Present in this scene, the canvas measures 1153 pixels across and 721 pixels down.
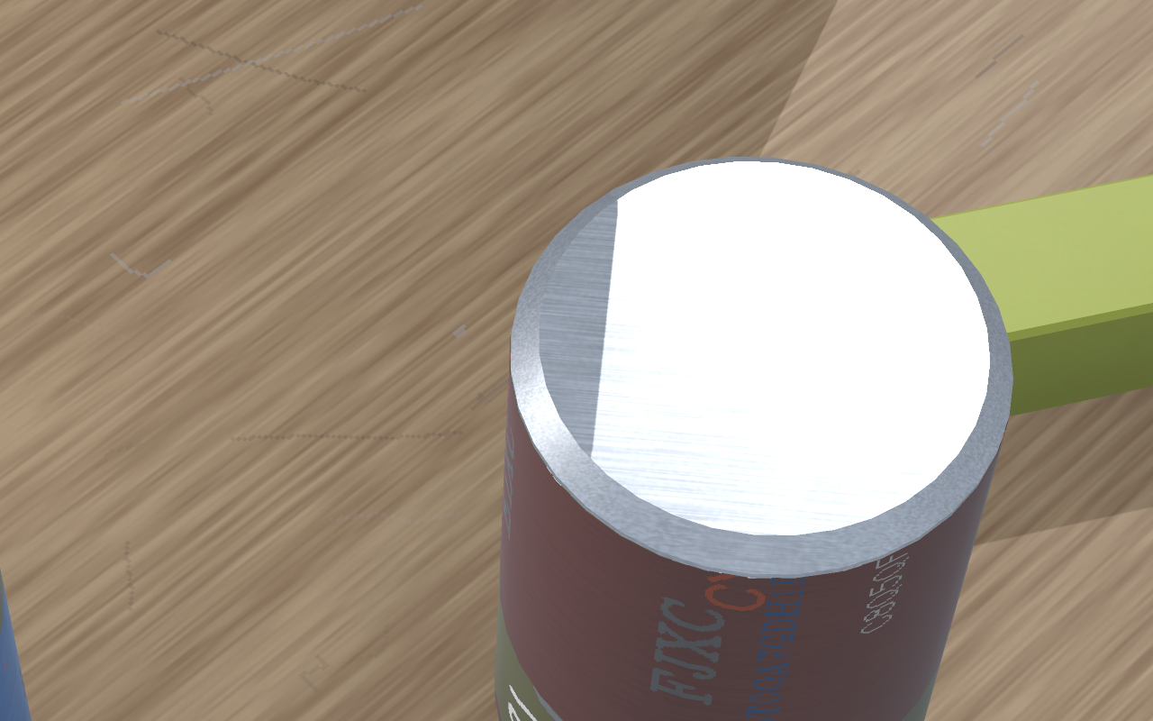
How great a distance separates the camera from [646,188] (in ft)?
1.603

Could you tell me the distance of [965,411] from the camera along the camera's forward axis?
46.9 centimetres

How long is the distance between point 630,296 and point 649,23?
7.16 inches

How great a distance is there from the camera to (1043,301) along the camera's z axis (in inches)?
22.87

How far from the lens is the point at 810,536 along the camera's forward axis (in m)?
0.456

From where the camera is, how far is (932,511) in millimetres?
462

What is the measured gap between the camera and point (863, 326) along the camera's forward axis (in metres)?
0.476

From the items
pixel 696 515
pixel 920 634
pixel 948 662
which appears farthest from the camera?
pixel 948 662

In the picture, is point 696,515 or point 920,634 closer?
point 696,515

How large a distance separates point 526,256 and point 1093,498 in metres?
0.116

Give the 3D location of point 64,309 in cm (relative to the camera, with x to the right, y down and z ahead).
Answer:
(-9.5, -0.9, 60.5)

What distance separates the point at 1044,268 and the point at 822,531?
0.471 feet

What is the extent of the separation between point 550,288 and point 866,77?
18.3cm

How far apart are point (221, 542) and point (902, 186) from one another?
15.1 cm

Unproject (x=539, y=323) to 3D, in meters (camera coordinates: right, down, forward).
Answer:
(-0.005, -0.005, 0.474)

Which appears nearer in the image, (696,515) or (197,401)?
(696,515)

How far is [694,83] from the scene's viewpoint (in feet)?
2.105

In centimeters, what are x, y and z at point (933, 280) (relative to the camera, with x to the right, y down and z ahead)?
(5.3, -1.2, 48.1)

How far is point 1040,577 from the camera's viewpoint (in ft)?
1.909

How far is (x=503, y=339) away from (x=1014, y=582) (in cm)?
10.5

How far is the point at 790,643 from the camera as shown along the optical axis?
1.554 ft

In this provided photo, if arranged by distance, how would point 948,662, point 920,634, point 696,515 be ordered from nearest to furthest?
point 696,515 < point 920,634 < point 948,662

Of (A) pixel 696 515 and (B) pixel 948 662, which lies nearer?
(A) pixel 696 515
